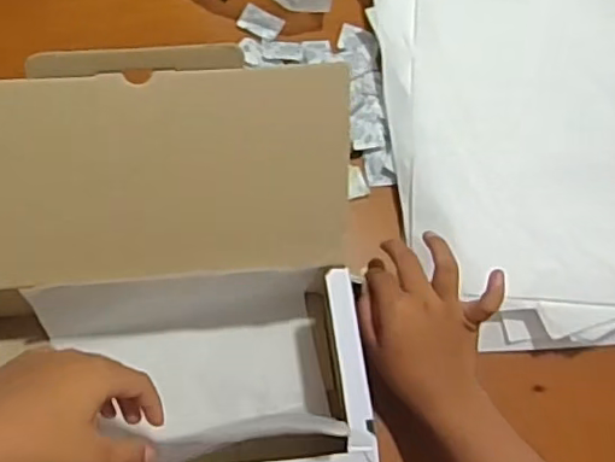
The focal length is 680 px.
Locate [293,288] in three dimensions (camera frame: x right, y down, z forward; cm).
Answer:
(-1.3, 4.9, 58.4)

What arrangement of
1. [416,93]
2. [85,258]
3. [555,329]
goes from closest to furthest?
1. [85,258]
2. [555,329]
3. [416,93]

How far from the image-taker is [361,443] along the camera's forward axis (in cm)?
46.5

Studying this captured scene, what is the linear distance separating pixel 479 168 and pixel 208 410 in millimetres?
315

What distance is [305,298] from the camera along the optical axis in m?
0.583

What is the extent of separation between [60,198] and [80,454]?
0.605 feet

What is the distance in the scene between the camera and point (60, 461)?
35.7cm

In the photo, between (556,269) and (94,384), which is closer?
(94,384)

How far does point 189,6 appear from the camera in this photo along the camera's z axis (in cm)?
66.7

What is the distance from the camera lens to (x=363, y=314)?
561 mm

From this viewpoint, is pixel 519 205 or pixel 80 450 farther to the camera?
pixel 519 205

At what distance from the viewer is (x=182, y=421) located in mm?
549

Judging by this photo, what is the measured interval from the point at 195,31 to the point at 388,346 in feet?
1.179

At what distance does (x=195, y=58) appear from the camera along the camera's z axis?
42.8cm

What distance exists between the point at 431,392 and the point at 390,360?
4.0cm

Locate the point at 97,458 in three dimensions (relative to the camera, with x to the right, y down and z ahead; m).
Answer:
(-0.118, 0.128, 0.372)

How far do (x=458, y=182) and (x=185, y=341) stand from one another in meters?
0.275

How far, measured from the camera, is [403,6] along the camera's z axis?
2.161ft

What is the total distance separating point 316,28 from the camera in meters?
0.685

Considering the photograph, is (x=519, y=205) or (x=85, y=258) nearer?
(x=85, y=258)

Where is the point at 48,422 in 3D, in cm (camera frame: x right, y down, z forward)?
(-14.0, 10.4, 35.4)

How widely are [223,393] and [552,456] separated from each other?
27.4 centimetres

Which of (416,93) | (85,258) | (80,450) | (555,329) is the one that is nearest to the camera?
(80,450)
